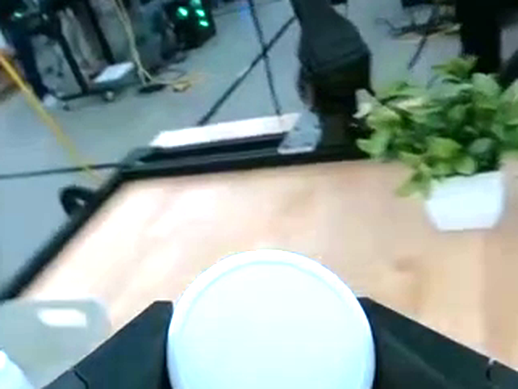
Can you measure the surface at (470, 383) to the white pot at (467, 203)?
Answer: 46.6 cm
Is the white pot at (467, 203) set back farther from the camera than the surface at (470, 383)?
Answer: yes
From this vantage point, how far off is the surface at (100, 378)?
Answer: 6.8 cm
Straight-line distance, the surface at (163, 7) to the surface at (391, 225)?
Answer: 508.6 cm
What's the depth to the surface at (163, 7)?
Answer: 517.6 cm
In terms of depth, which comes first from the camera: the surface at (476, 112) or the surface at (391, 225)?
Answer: the surface at (476, 112)
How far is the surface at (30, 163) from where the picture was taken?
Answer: 380.3 cm
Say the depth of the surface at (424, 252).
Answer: 52.1 cm
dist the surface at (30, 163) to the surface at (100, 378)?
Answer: 411.5 cm
